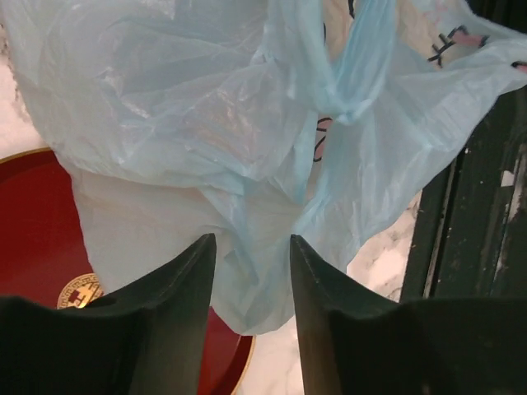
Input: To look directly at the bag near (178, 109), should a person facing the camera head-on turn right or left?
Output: Right
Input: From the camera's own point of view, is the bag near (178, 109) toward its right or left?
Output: Left
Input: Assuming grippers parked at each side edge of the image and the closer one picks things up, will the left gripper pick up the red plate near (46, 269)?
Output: Yes
